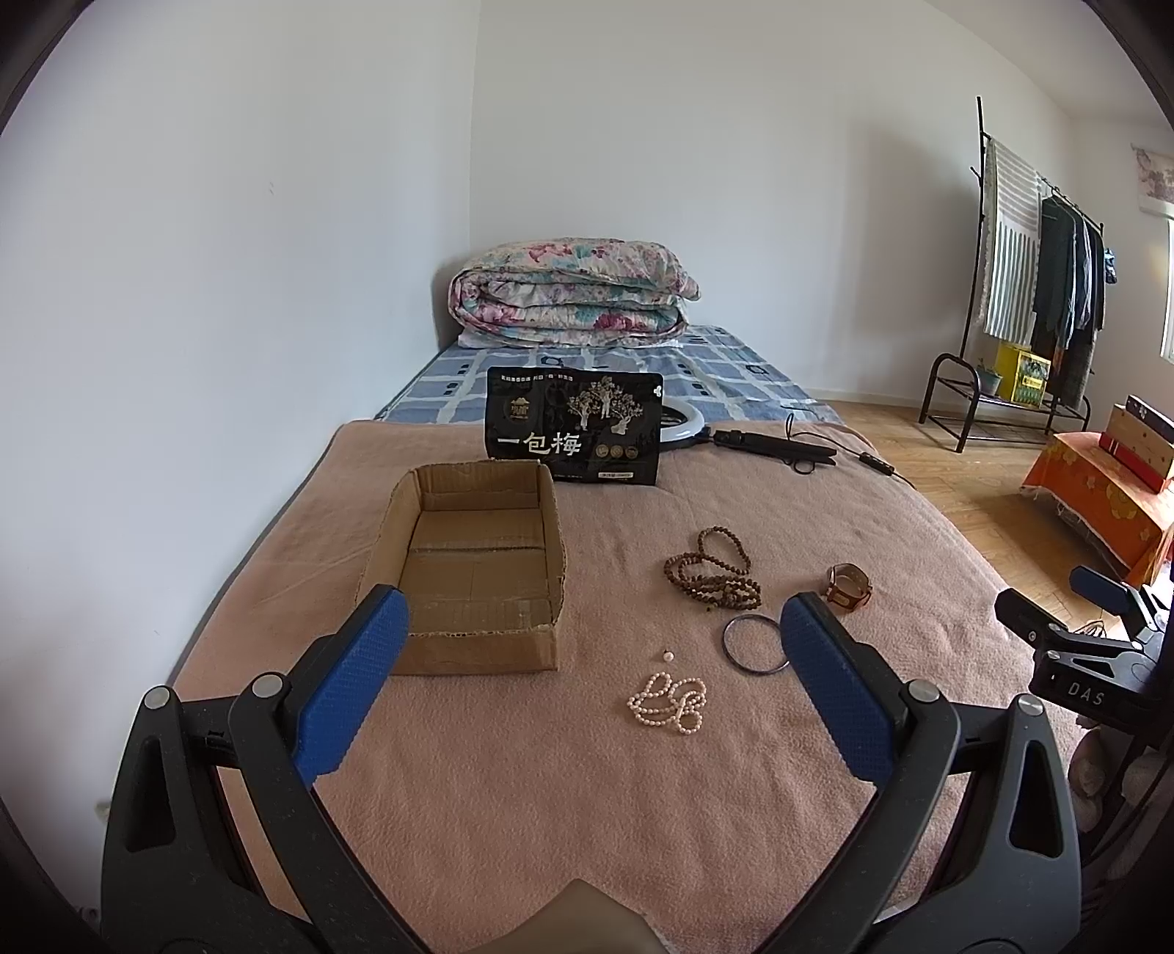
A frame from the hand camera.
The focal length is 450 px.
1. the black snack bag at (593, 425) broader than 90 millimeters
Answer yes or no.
yes
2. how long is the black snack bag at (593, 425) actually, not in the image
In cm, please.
Around 23.2 centimeters, longest side.
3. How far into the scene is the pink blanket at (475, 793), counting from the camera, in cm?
It's about 24.4 centimeters away.
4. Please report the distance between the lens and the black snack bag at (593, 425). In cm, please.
Close to 59.6 centimeters.
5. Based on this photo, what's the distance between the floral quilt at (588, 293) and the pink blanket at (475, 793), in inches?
Estimated: 49.3 inches.
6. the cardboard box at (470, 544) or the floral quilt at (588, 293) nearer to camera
The cardboard box is nearer the lens.
